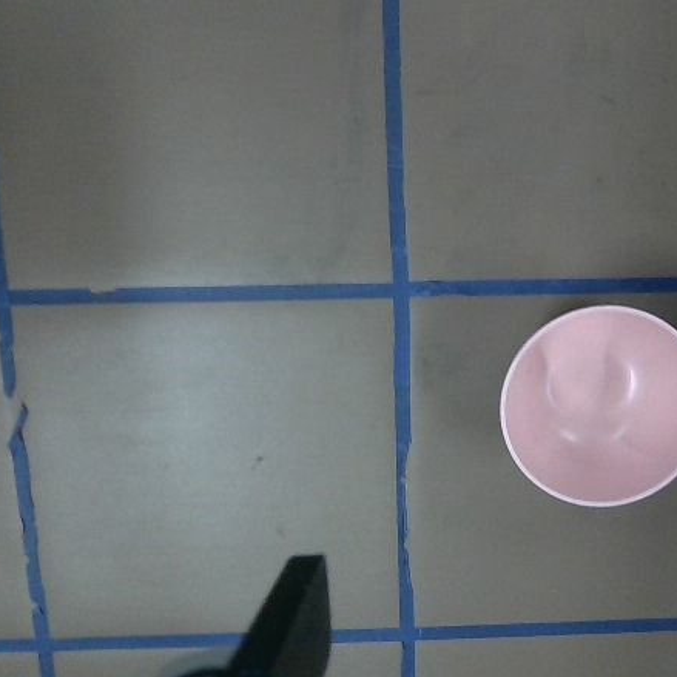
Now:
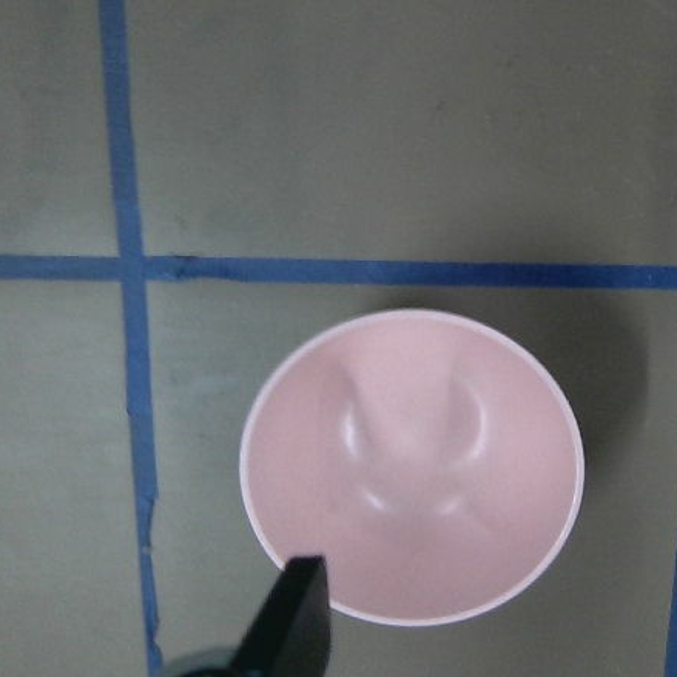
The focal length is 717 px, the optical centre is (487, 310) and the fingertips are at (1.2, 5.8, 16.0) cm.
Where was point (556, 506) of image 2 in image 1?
out of view
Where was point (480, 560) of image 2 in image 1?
[636, 469]
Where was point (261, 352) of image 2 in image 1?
[483, 341]
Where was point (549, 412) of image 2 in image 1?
out of view
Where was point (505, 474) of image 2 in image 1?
[649, 413]
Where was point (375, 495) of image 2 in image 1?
[566, 430]
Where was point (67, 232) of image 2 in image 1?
[360, 268]
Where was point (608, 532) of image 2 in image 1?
out of view
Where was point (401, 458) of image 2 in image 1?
[575, 408]
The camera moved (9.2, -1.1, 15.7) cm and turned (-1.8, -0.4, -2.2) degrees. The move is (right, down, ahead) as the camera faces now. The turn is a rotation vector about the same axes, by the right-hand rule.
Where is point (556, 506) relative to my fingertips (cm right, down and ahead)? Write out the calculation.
Match in image 1: out of view, so can't triangulate
Depth by eye: about 26.7 cm
Right of the camera = (x - centre x) * depth / focal length = (556 - 487) * 26.7 / 717 = 2.6 cm
Down from the camera = (y - centre y) * depth / focal length = (506 - 310) * 26.7 / 717 = 7.3 cm
From the fingertips = (right, down, depth) - fingertips = (2.6, 7.3, 26.7) - (1.2, 5.8, 16.0) = (1.4, 1.5, 10.7) cm
Between the fingers? no
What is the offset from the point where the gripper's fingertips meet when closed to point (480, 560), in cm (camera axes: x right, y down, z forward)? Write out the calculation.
Match in image 1: (636, 469)
Lens distortion: small
Without the rotation = (636, 469) rotated by (1.8, 0.4, 2.2) degrees = (634, 451)
Parallax in x = 634 - 480 = 154 px
Pixels from centre = 634 - 487 = 147 px
Depth = (focal length * move right - pixels from centre * move ahead) / parallax = (717 * 9.2 - 147 * 15.7) / 154 = (6596.4 - 2307.9) / 154 = 4288.5 / 154 = 27.8 cm
Right of the camera = (x - centre x) * depth / focal length = (480 - 487) * 27.8 / 717 = -0.3 cm
Down from the camera = (y - centre y) * depth / focal length = (560 - 310) * 27.8 / 717 = 9.7 cm
From the fingertips = (right, down, depth) - fingertips = (-0.3, 9.7, 27.8) - (1.2, 5.8, 16.0) = (-1.5, 3.9, 11.8) cm
Between the fingers? no
